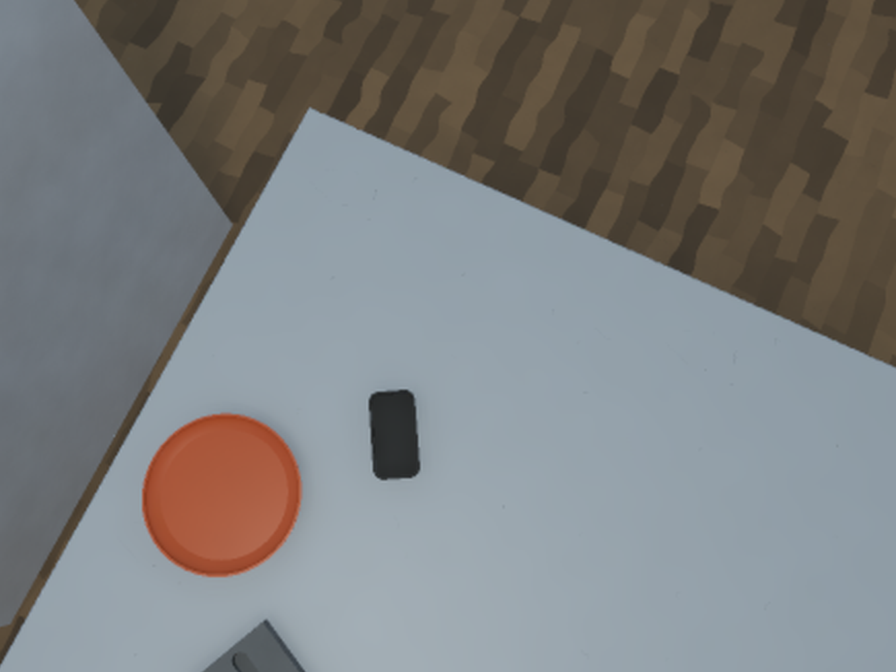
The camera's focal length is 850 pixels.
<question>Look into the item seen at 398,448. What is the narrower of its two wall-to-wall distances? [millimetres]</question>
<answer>37</answer>
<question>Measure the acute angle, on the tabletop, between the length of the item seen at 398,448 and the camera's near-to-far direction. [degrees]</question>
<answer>9</answer>
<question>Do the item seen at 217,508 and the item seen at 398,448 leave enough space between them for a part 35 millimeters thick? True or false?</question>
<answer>true</answer>
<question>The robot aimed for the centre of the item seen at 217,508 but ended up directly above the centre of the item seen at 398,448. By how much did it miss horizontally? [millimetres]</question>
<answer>158</answer>
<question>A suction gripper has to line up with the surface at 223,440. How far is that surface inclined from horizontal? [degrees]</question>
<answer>1</answer>
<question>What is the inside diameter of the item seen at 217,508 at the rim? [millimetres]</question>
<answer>134</answer>
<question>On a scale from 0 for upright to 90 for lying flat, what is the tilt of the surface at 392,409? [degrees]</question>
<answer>90</answer>
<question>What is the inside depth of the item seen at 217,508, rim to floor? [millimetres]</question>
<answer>10</answer>
